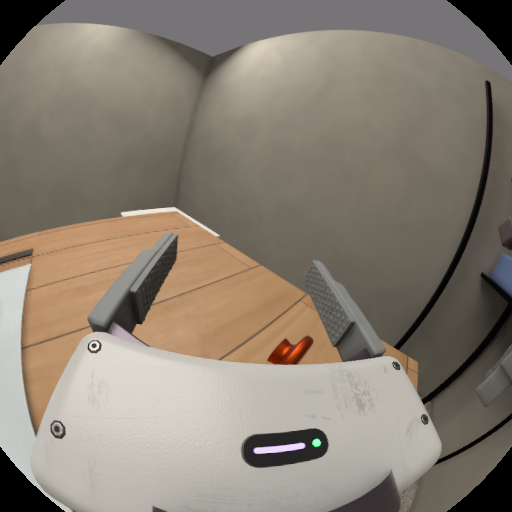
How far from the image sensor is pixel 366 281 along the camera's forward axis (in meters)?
1.044

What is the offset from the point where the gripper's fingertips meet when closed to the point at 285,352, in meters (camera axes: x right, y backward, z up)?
(0.030, 0.018, -0.067)

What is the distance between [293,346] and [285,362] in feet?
0.066

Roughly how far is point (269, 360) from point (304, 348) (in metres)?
0.031

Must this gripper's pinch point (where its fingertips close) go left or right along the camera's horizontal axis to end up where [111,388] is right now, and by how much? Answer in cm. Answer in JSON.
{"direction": "left", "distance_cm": 2.3}

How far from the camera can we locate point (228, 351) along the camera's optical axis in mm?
276

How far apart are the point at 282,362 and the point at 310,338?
2.9 centimetres

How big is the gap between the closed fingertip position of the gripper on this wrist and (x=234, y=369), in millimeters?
107

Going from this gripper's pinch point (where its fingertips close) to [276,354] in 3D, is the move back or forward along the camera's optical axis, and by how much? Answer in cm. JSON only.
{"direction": "back", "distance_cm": 1.8}

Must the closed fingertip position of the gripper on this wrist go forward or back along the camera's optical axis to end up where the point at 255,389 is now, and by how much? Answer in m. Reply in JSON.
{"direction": "back", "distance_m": 0.109}

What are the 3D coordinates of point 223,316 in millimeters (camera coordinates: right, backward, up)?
(-61, -344, -113)

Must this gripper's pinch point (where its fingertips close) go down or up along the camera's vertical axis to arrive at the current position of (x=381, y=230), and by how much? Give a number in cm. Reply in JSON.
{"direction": "up", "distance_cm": 14.9}

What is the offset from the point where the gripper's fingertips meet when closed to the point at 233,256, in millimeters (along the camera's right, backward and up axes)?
(-58, -419, 2)

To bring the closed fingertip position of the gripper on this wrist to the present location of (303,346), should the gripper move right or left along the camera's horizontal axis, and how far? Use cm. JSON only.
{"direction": "right", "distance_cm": 4.1}

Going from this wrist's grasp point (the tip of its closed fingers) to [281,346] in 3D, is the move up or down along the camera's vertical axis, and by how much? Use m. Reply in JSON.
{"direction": "down", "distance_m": 0.064}

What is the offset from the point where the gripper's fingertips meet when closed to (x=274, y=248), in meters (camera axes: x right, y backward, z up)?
(0.148, -1.298, 0.060)

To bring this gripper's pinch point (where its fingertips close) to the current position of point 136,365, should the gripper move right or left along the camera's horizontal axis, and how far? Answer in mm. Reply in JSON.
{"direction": "left", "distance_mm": 19}

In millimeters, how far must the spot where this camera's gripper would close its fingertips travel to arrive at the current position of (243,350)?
205

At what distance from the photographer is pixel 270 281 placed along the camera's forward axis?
1.616ft

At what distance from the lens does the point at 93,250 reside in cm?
39.1
